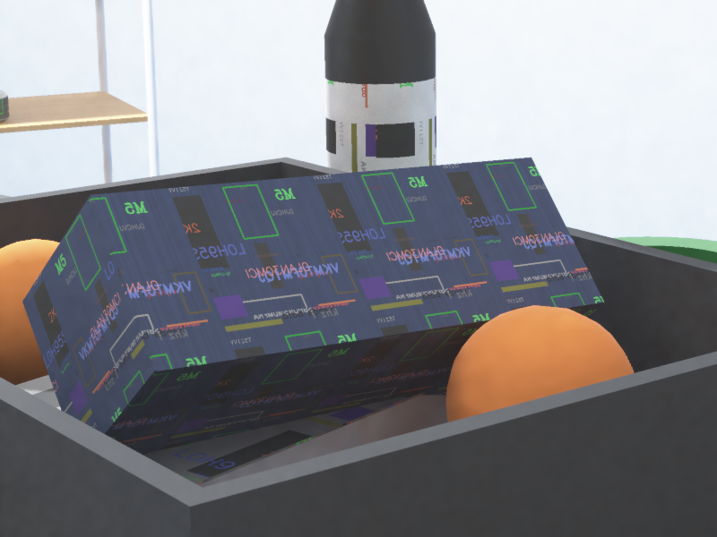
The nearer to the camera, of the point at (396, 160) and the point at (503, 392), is the point at (503, 392).
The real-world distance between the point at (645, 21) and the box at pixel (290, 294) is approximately 331.3 cm.
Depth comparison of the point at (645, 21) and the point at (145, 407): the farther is the point at (645, 21).
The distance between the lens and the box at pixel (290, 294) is 62.6 cm.
